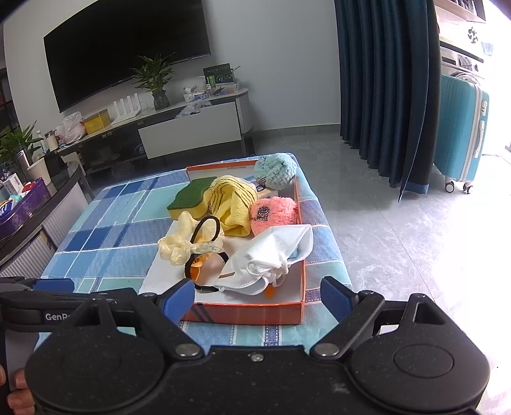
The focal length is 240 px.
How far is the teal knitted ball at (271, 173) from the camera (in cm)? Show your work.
Real size ≈ 6.4 cm
Edge pixels: (264, 185), (285, 153)
Size in pixels = √((285 - 264)² + (185 - 153)²) = 38 px
Depth = focal length · real size / size in pixels = 240 · 6.4 / 38 = 40.4 cm
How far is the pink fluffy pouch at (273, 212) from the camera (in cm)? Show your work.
Real size ≈ 7.1 cm
Edge pixels: (250, 219), (298, 205)
Size in pixels = √((298 - 250)² + (219 - 205)²) = 50 px
Depth = focal length · real size / size in pixels = 240 · 7.1 / 50 = 34.1 cm
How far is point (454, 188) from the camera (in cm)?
99.9
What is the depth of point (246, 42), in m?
1.29
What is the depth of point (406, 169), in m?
0.90
